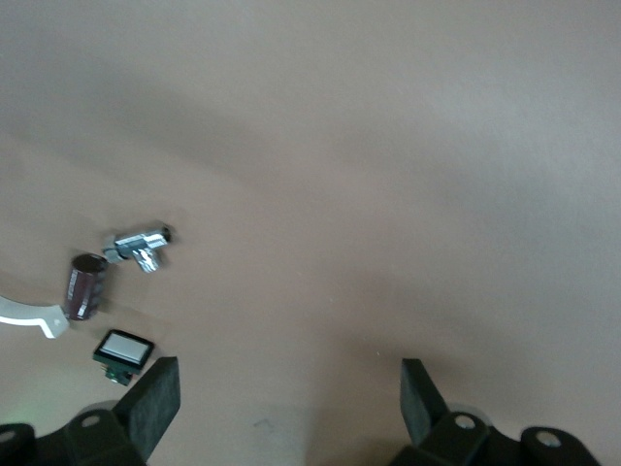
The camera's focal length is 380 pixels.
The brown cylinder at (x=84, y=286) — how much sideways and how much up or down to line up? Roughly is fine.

Needs 20 centimeters to the left and 0 centimeters up to point at the brown cylinder at (x=84, y=286).

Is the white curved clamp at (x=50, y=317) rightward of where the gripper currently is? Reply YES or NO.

NO

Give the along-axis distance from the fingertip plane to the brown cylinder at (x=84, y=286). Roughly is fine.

Around 18 centimeters forward.

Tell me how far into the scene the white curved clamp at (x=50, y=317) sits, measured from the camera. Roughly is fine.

About 38 centimeters.

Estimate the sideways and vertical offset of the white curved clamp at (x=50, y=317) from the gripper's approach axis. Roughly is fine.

To center the white curved clamp at (x=50, y=317) on the tool axis, the gripper moves 25 centimeters to the left and 4 centimeters down.

